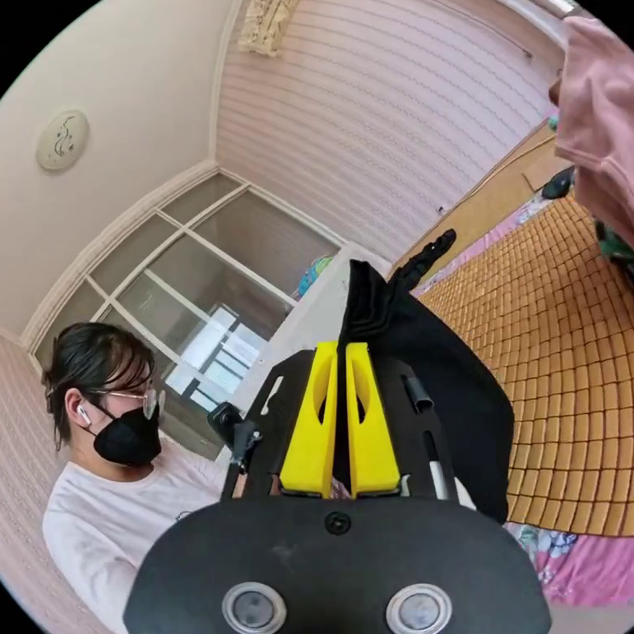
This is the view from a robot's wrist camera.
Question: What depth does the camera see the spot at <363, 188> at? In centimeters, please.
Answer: approx. 166.0 cm

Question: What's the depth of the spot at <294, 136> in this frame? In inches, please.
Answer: approx. 60.3 in

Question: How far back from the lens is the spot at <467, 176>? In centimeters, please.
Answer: approx. 116.7 cm

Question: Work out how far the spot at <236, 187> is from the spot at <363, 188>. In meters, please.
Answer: approx. 1.276 m

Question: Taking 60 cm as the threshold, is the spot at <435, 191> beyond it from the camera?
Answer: yes

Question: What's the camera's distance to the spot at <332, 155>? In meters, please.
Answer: approx. 1.543 m

